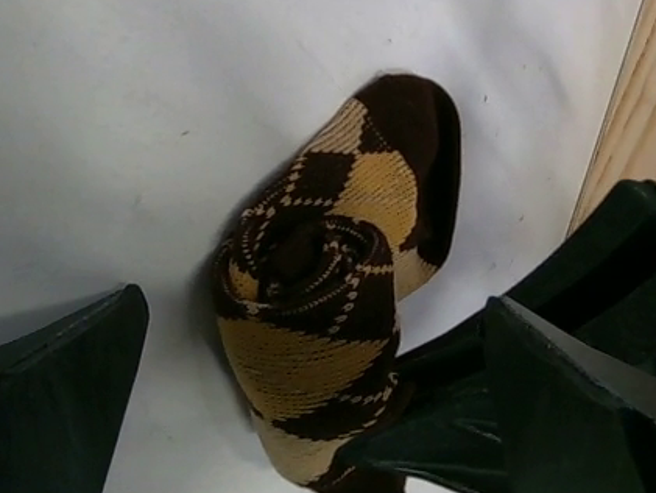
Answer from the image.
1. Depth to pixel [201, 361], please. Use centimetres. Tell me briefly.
Along the camera's viewing axis, pixel [201, 361] is 17.9 cm out.
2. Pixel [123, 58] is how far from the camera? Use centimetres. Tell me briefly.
From where the picture was taken, pixel [123, 58] is about 13.3 cm away.
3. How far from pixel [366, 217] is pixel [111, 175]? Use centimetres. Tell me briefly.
Measured in 3D, the distance from pixel [111, 175] to pixel [366, 217] is 8.0 cm.
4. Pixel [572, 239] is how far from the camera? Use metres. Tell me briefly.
Along the camera's viewing axis, pixel [572, 239] is 0.192 m out.
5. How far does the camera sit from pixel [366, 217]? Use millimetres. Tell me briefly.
The distance between the lens and pixel [366, 217] is 189 mm.
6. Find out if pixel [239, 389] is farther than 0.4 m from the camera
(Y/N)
N
